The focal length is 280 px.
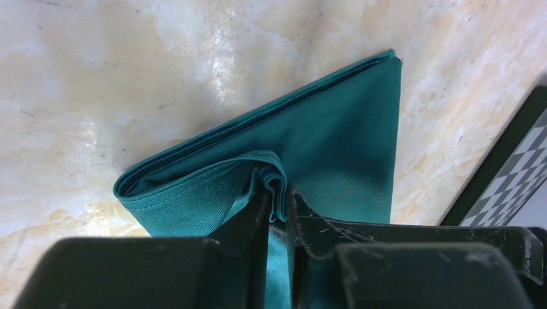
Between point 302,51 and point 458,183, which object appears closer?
point 302,51

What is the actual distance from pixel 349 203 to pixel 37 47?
193mm

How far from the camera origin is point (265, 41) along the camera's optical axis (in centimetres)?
12.3

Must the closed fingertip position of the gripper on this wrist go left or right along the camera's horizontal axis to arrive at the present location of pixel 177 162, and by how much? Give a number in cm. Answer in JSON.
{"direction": "left", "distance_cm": 4.7}

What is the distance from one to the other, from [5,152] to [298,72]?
122mm

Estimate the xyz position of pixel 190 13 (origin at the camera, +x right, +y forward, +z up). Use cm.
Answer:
(-3.2, 10.2, 5.2)

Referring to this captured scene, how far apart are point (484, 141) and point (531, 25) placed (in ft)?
0.43

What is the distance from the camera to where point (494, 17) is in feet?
0.65

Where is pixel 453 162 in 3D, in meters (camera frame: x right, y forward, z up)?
(0.195, 0.306, -0.009)

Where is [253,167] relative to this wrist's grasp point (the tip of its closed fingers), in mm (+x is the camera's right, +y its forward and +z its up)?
(-12, -10, 13)

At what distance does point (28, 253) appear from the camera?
122 millimetres

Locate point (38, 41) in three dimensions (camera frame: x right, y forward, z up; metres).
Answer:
(-0.075, 0.086, 0.035)

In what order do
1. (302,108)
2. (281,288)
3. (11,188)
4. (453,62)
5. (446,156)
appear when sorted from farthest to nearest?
(446,156)
(281,288)
(453,62)
(302,108)
(11,188)

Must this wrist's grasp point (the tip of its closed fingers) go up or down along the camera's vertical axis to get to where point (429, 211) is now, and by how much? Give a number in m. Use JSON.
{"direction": "down", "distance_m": 0.054}

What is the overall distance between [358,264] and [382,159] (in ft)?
0.60

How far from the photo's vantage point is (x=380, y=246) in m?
0.03

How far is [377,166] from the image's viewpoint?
204mm

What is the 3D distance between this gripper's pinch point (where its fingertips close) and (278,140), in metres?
0.03

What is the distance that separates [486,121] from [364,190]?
18.1 centimetres

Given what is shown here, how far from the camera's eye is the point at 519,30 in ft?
0.73

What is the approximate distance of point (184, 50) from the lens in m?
0.11

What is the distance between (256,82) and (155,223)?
0.268 ft

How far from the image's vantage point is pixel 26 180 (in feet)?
0.35

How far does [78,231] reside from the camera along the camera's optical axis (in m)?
0.13

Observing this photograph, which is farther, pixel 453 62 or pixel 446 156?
pixel 446 156

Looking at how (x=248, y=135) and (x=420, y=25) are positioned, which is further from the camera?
(x=420, y=25)

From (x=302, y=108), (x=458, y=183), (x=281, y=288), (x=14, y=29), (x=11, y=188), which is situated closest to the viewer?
(x=14, y=29)
